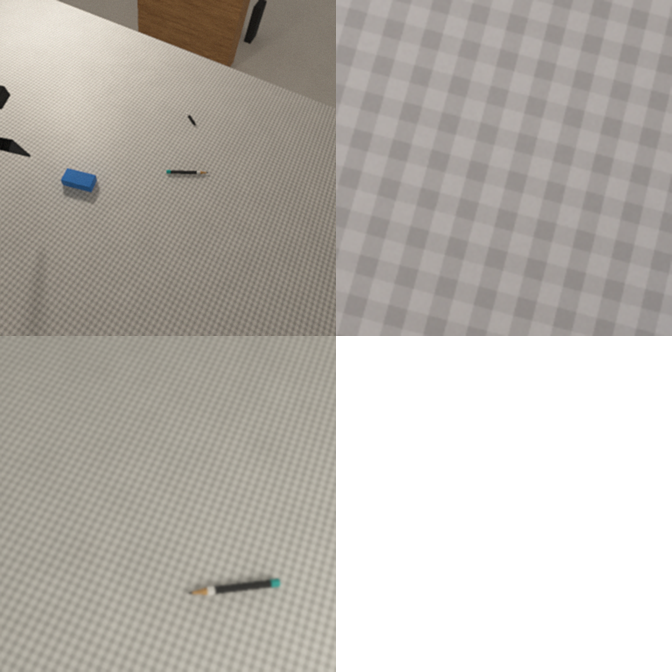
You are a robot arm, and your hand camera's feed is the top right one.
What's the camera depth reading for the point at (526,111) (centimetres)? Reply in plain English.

23.2 cm, roughly.

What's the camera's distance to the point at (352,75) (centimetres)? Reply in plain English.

Roughly 23.0 cm.

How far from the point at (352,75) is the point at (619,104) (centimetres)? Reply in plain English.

Best guess: 7.0 cm.

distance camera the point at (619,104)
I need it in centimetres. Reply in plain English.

The point at (619,104) sits about 23.4 cm away.

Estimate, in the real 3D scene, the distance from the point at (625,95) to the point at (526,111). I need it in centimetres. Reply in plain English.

Roughly 2.7 cm.

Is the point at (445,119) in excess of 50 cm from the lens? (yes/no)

No

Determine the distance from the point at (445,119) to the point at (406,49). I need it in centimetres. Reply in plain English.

It comes to 2.1 cm.

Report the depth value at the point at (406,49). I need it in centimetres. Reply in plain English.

Looks like 23.3 cm.

